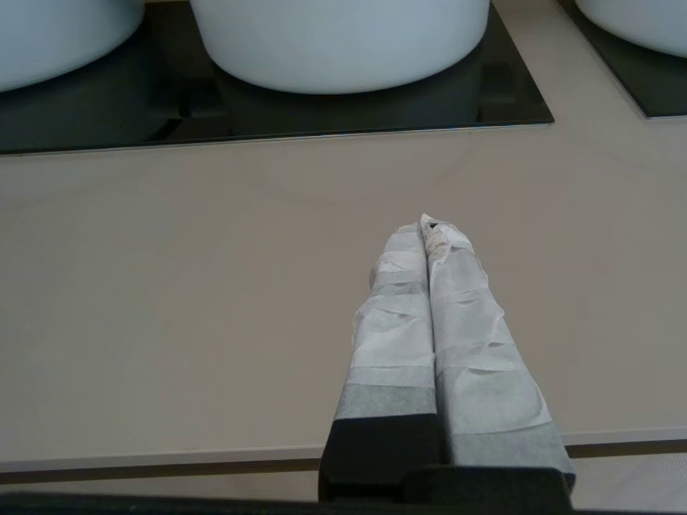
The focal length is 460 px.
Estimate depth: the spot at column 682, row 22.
about 39.3cm
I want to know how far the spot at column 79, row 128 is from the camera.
about 44.5cm
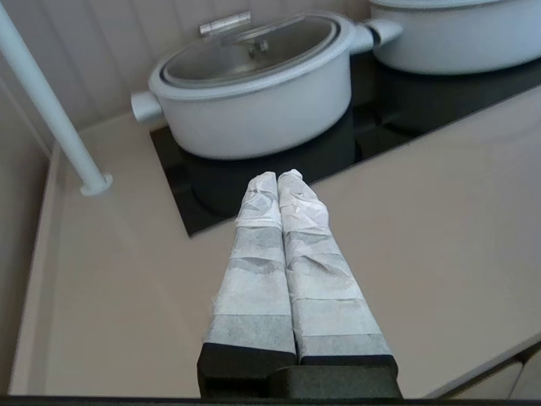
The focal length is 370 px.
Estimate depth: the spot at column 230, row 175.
about 54.4cm
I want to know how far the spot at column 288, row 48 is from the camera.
about 72.0cm
